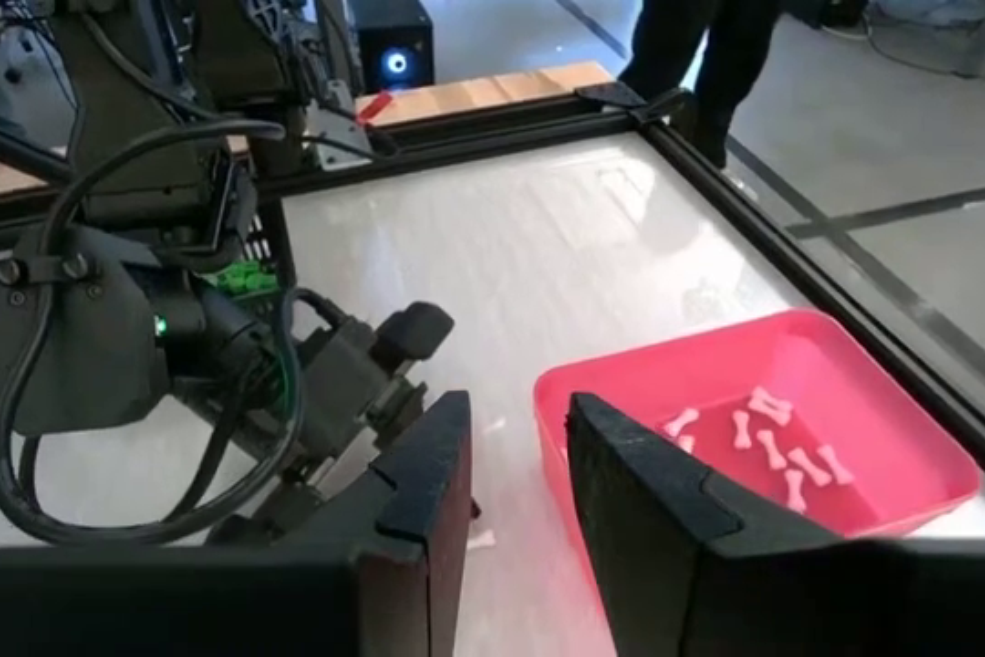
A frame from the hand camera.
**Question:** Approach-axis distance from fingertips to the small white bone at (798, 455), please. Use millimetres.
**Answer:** 201 millimetres

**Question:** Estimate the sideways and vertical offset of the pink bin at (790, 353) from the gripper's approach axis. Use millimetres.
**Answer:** 181 millimetres to the right; 87 millimetres down

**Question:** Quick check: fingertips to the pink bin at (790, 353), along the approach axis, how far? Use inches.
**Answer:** 9.4 inches

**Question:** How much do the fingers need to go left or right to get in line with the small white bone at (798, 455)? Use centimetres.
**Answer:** 17.6 centimetres to the right

